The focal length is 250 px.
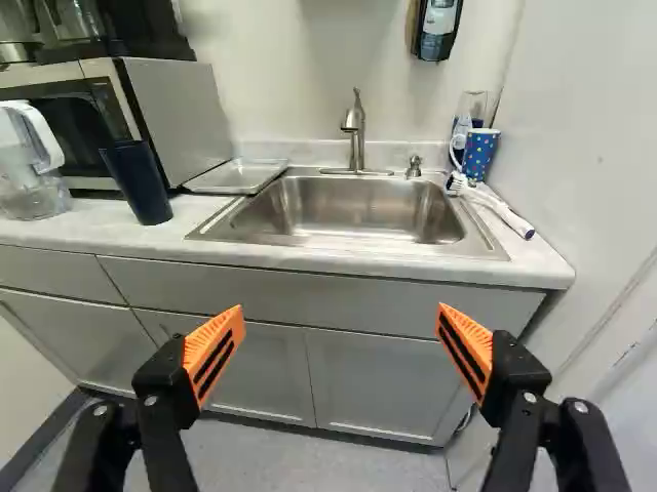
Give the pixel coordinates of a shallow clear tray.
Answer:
[238, 176]

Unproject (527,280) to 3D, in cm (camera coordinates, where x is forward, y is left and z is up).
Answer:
(41.6, -32.4, -4.0)

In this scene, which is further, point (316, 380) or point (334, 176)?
point (334, 176)

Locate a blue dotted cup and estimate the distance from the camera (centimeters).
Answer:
(480,155), 71.7 centimeters

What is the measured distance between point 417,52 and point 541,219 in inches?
22.76

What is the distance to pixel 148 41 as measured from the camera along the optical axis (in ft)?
1.924

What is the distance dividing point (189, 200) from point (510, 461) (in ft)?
2.594

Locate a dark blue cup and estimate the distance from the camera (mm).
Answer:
(138, 182), 502 mm

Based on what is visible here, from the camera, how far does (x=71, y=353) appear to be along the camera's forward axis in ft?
2.825

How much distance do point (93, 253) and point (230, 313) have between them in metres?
0.591

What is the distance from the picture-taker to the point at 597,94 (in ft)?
1.238

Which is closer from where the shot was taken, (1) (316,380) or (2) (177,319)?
(2) (177,319)

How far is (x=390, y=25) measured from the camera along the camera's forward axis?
0.716 meters

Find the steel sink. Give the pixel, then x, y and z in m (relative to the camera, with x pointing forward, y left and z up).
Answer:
[343, 210], at (0.886, -0.022, 0.166)

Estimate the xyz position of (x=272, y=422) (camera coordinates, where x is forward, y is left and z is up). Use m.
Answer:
(0.969, 0.256, -0.659)

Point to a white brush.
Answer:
(497, 208)

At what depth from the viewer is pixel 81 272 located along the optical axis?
0.572 metres

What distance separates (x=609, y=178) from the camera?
35.1 centimetres

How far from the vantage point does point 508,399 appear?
0.352 ft

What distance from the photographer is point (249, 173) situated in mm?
868

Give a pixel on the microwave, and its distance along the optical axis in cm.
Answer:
(163, 104), 61.3 cm

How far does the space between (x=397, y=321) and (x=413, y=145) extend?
656mm

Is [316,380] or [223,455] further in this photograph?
[223,455]
